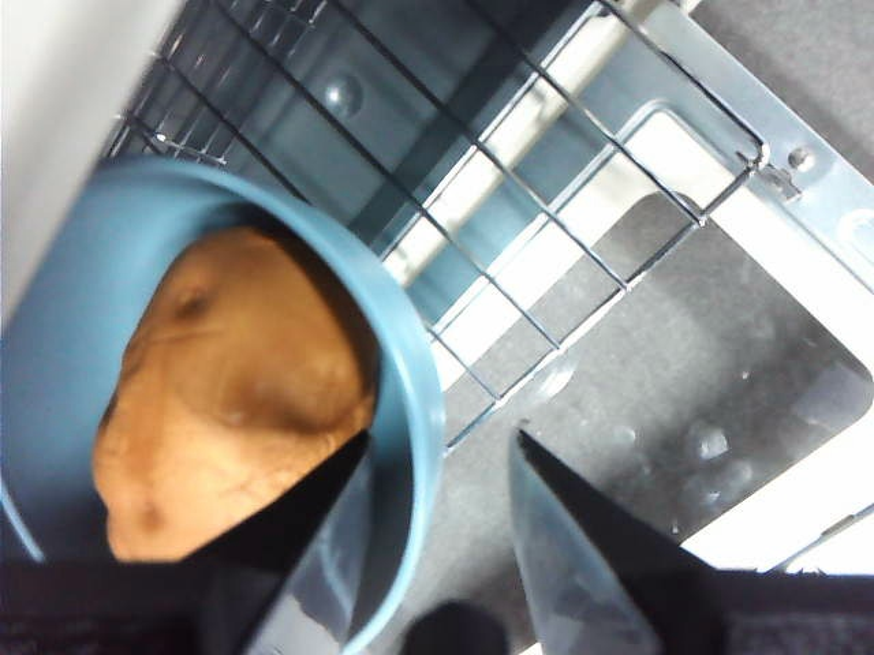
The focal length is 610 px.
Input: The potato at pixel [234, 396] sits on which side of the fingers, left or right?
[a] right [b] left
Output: b
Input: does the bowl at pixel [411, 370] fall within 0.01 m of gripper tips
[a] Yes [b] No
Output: b
